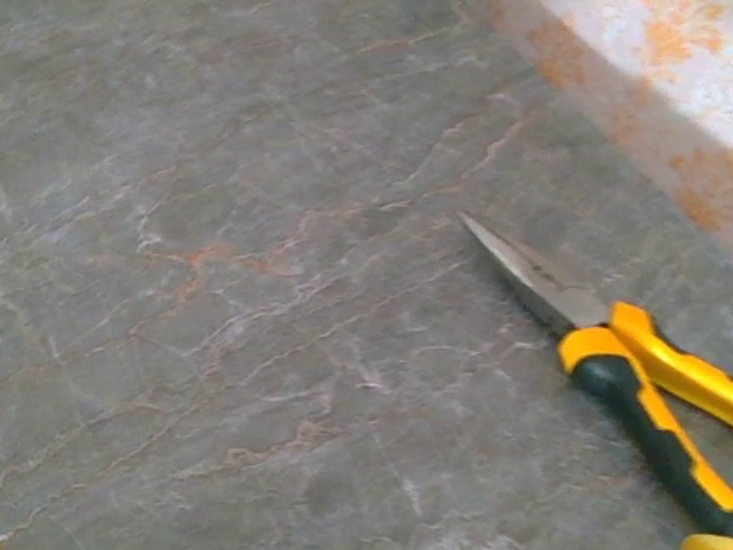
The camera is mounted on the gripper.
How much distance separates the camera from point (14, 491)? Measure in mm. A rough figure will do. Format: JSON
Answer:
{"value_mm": 181}
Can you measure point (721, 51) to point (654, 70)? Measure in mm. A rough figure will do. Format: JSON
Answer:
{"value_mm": 41}
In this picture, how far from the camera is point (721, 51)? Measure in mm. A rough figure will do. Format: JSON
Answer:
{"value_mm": 341}
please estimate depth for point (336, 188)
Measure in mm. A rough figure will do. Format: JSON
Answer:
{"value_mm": 286}
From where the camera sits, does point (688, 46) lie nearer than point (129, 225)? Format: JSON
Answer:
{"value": false}
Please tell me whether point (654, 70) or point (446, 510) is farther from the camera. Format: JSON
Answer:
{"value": "point (654, 70)"}
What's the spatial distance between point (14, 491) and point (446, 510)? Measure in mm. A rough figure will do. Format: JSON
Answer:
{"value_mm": 126}
